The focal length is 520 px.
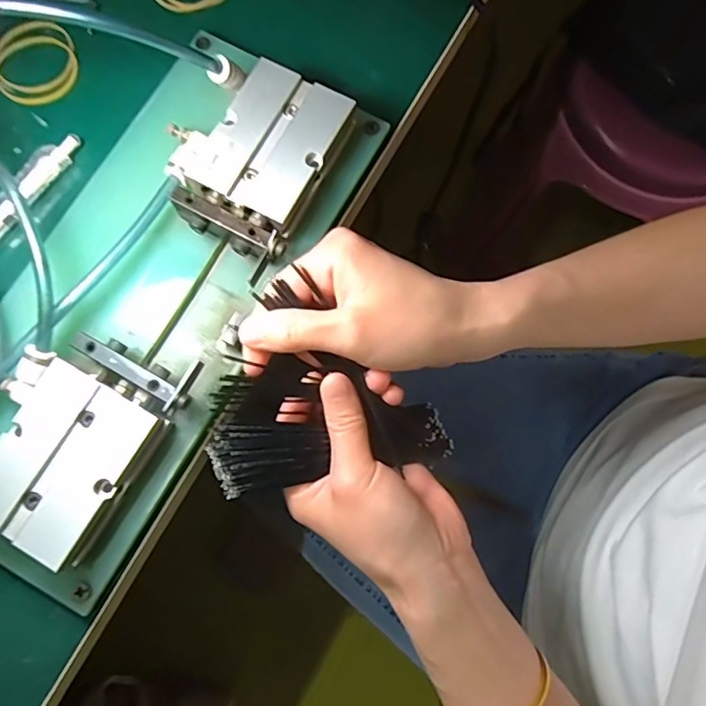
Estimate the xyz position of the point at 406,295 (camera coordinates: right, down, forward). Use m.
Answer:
(0.023, -0.025, 0.231)

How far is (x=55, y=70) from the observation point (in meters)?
0.299

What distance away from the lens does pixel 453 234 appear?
0.961 metres

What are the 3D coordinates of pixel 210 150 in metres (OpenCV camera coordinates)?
(-0.069, -0.098, 0.260)

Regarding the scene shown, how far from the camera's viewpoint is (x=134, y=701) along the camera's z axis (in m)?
0.746

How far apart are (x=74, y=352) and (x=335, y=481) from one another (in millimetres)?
131

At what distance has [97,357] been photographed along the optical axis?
235mm

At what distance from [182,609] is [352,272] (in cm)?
93.5

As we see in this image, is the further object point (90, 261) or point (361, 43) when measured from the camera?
point (361, 43)

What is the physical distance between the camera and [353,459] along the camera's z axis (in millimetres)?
241

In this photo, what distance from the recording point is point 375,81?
0.301m

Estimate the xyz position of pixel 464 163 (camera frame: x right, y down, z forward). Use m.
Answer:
(0.194, -0.325, 0.917)

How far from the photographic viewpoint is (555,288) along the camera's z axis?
0.251m

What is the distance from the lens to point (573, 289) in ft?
0.831

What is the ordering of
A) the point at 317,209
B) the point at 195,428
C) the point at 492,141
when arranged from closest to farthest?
the point at 195,428 → the point at 317,209 → the point at 492,141

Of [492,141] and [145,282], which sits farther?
[492,141]

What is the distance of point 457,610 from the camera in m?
0.236

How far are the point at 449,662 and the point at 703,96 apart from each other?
2.182 feet

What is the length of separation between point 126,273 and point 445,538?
0.664ft

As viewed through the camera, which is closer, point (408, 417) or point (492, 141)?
point (408, 417)

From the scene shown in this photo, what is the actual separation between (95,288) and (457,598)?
22.6 cm

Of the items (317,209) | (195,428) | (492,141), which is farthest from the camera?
(492,141)

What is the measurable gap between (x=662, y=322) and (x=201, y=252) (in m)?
0.254
